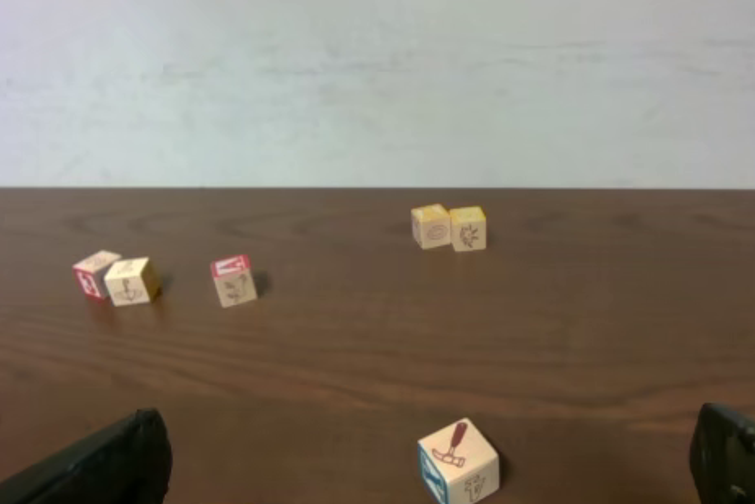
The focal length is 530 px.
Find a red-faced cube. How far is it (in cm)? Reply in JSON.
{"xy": [92, 268], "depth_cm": 44.1}
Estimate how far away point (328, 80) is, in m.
0.56
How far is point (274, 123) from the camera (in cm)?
59.9
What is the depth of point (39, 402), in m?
0.35
